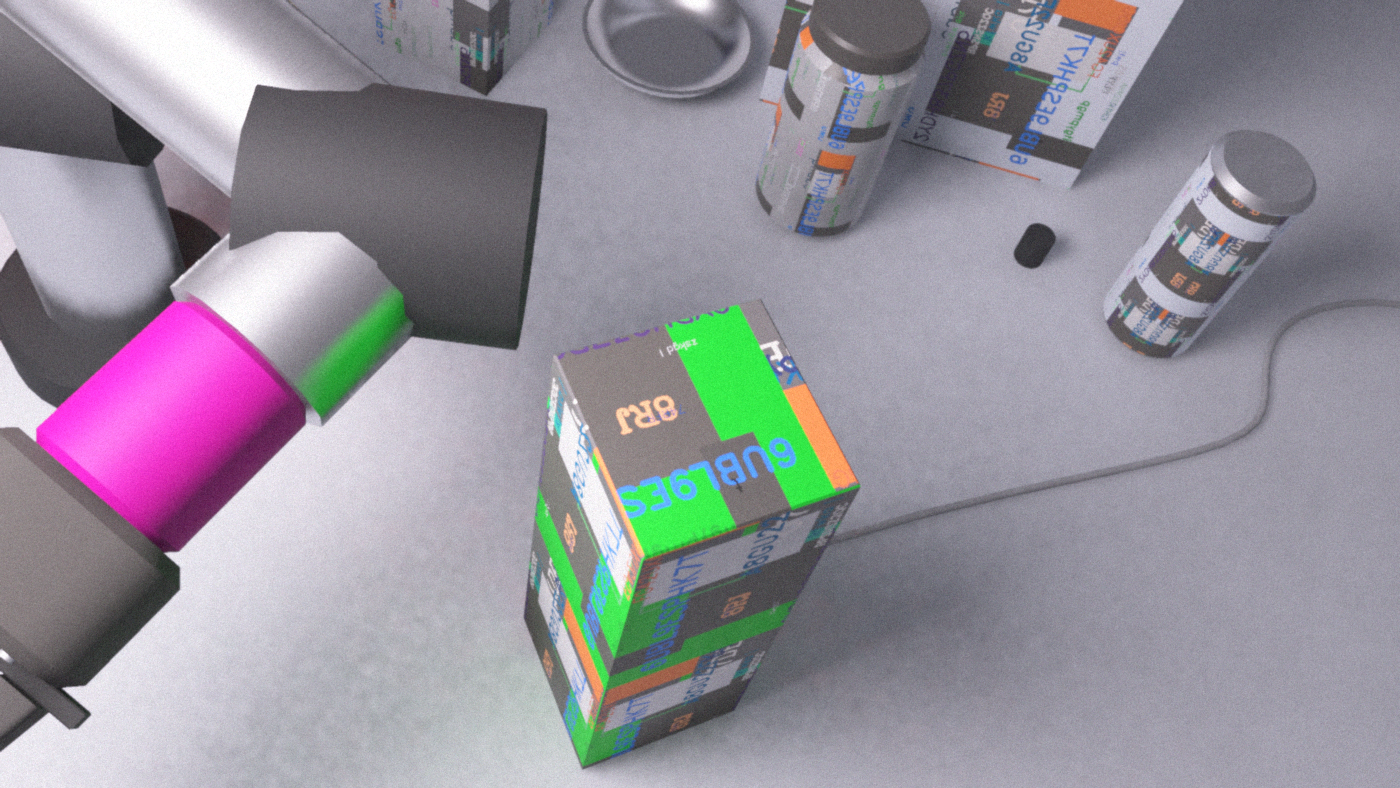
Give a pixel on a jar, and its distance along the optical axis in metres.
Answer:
[840,111], 0.648 metres

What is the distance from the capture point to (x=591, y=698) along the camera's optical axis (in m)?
0.502

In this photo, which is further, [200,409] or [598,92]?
[598,92]

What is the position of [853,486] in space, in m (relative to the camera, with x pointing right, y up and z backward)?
(0.047, -0.028, -0.401)

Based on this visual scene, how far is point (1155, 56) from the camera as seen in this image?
862mm

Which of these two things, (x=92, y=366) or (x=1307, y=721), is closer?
(x=92, y=366)

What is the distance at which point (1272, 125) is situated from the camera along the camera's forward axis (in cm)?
84.5

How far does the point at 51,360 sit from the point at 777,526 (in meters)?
0.367

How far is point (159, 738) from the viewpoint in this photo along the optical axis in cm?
54.3

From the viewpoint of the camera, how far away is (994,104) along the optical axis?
74.6 centimetres

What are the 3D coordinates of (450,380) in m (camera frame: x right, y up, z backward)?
(-0.124, 0.007, -0.653)

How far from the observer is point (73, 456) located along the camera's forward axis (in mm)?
374

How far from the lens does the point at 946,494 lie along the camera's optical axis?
663 millimetres

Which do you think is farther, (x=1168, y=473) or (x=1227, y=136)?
(x=1168, y=473)

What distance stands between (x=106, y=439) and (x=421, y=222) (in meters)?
0.110

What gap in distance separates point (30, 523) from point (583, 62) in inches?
19.10

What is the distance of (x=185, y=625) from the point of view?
0.569 m

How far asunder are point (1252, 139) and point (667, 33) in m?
0.342
